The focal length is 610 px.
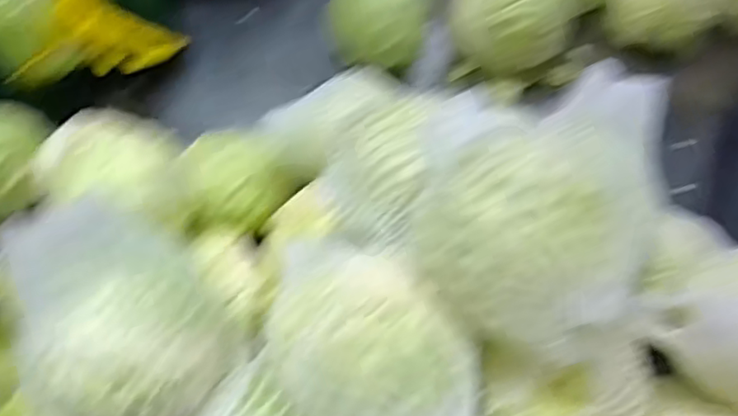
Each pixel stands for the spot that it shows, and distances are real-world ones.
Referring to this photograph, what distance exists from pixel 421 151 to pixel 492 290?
12.0 centimetres

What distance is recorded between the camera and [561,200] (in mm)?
339

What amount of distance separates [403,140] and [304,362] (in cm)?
17.0

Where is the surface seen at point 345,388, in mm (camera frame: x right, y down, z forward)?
(-14, 104, 345)

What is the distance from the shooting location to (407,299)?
0.362 meters

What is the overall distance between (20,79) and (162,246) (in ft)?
0.983

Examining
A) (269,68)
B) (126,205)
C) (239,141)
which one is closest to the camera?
(126,205)

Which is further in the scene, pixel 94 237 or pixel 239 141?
pixel 239 141

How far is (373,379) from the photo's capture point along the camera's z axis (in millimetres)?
341

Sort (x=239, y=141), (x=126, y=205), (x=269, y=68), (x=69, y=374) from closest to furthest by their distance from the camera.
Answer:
(x=69, y=374) → (x=126, y=205) → (x=239, y=141) → (x=269, y=68)

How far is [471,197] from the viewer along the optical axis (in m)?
0.355

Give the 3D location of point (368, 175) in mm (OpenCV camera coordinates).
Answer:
(-1, -23, 436)

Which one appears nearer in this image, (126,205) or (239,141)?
(126,205)

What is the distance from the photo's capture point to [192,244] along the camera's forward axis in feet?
1.605

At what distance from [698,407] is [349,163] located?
0.969ft

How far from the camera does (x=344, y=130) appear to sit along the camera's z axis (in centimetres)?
44.9

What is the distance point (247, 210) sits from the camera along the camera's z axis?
1.711 ft

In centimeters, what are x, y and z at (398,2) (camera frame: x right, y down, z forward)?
(3.0, -21.2, 64.5)

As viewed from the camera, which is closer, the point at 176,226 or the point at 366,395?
the point at 366,395

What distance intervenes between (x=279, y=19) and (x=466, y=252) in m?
0.502

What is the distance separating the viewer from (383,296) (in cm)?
36.4

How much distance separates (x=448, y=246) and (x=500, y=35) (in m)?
0.384

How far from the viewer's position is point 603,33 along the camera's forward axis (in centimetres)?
75.3
